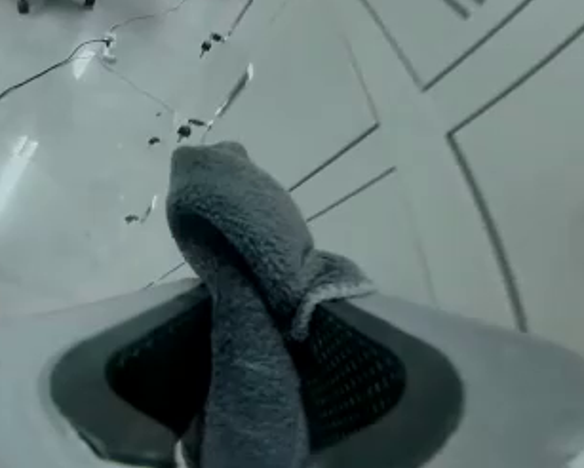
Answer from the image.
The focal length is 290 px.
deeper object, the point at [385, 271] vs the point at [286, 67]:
the point at [286, 67]
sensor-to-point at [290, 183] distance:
8.2 inches
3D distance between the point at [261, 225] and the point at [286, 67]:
9.7 inches
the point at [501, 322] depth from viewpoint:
3.5 inches
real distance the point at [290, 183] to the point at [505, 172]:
5.5 inches
